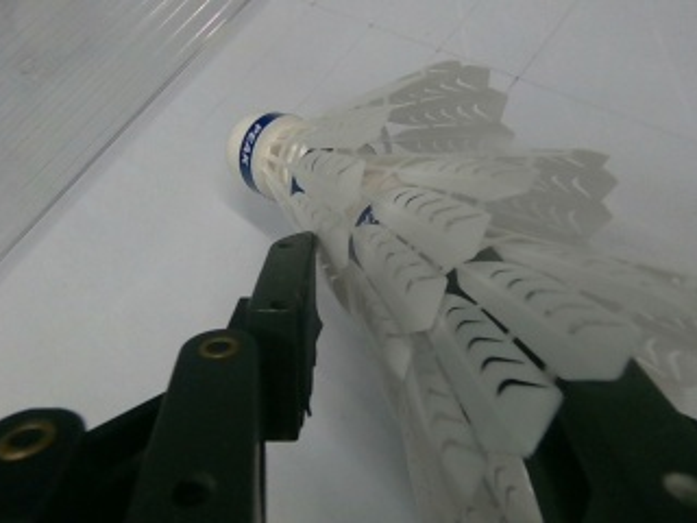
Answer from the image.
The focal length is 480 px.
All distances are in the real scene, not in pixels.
Input: How far is the point at (630, 131) from the point at (245, 319)?
Output: 0.126 metres.
Input: What depth does the camera see the point at (630, 131) at?
Output: 0.138 metres.
Input: Along the viewing direction, how far away is the point at (92, 197)?
Output: 0.175 metres.
Input: Which lies at the greater depth: the point at (51, 284) or the point at (245, 319)?
Output: The point at (51, 284).
Input: I'd like the distance from the camera to the point at (177, 179).
Output: 0.169 metres.
Input: If I'm looking through this camera, how far away is the point at (118, 181)?
Output: 0.175 metres.
Input: Could you estimate how far the point at (96, 303) is from the camera?
Output: 0.155 metres.
